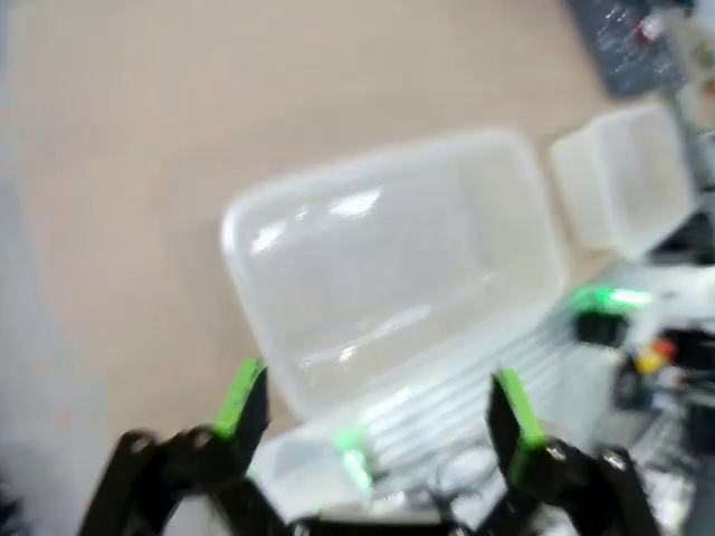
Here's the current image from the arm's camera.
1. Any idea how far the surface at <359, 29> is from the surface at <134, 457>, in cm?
50.9
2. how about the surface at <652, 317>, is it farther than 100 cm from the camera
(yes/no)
No.
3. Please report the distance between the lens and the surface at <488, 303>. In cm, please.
50.8
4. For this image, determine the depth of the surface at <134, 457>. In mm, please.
82
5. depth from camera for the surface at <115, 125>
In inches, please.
13.6
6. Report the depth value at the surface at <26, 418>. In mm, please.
328
